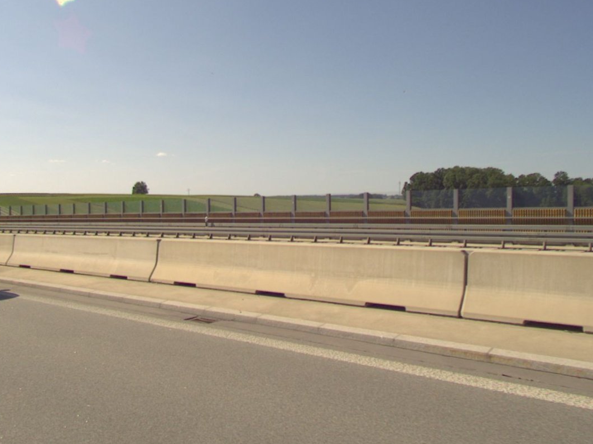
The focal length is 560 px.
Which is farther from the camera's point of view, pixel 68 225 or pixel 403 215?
pixel 68 225

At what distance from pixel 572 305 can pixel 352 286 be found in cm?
275

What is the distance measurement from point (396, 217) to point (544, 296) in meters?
17.3

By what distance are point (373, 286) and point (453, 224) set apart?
50.7 feet

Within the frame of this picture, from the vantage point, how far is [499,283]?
683cm

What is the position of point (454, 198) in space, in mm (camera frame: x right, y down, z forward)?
(6182, -938, 22583)

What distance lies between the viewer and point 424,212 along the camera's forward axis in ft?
75.7

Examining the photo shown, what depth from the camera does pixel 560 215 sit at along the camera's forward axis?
2007 centimetres

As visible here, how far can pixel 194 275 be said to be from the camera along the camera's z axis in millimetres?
9867

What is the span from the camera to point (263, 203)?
28.3 m

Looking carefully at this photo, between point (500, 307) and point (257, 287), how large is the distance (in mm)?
3690

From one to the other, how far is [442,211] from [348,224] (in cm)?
431

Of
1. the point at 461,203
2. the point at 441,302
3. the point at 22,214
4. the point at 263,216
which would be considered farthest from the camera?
the point at 22,214

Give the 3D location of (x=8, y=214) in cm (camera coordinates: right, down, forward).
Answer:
(-2419, -59, 4485)

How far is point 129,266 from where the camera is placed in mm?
11078

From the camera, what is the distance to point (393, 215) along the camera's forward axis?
23.9 m

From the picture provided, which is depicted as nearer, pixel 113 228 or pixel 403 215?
pixel 403 215

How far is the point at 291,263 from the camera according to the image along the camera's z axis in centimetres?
870

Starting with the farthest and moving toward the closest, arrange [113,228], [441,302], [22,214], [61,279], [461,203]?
1. [22,214]
2. [113,228]
3. [461,203]
4. [61,279]
5. [441,302]

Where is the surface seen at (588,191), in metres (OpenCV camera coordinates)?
(9.82, -1.02, 19.68)

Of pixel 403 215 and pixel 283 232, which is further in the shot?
pixel 283 232

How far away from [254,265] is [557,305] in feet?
14.7

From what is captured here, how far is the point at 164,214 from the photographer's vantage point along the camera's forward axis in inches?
1305
